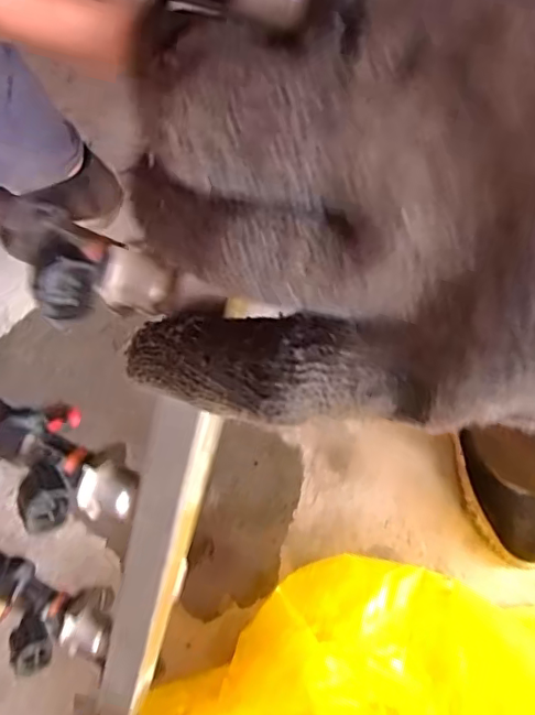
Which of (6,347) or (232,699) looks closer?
(232,699)

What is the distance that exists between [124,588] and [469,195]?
49.7 centimetres

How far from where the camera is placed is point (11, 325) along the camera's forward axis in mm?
573

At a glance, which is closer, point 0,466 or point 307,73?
point 307,73

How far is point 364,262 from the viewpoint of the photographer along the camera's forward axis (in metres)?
0.098

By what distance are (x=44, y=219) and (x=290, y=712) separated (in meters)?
0.344

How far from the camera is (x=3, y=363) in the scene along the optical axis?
0.560 m

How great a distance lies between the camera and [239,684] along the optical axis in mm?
400

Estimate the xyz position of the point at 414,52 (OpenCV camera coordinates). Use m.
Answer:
(0.020, -0.042, 0.084)

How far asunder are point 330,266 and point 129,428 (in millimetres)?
479

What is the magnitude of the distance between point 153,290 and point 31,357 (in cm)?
45.4

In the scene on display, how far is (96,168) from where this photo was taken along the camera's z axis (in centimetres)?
55.0

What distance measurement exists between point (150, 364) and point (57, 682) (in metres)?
0.448

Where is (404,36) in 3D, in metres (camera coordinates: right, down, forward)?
(0.019, -0.045, 0.084)

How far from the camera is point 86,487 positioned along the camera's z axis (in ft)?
0.629

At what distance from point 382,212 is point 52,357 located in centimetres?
52.0

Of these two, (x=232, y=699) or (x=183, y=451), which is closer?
(x=232, y=699)

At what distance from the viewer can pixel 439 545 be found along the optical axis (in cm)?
55.8

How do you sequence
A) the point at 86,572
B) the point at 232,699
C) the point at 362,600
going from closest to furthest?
the point at 232,699
the point at 362,600
the point at 86,572

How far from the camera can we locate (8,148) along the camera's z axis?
477 millimetres

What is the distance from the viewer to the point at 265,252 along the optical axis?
103 millimetres

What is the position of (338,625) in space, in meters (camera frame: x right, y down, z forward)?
(0.050, 0.189, 0.448)

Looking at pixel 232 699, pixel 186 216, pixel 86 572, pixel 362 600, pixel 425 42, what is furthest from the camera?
pixel 86 572
